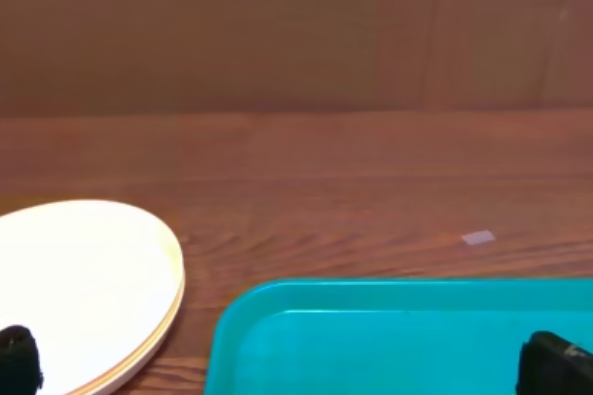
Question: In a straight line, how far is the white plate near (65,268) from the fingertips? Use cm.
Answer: 31.4

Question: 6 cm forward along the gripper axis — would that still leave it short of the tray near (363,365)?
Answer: Yes

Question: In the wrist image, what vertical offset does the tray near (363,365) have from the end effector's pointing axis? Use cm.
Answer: down 15.3

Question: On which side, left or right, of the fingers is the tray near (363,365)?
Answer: right

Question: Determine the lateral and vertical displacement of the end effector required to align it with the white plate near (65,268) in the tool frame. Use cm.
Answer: left 15.8 and down 14.9

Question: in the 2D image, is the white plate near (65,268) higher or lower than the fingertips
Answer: Higher

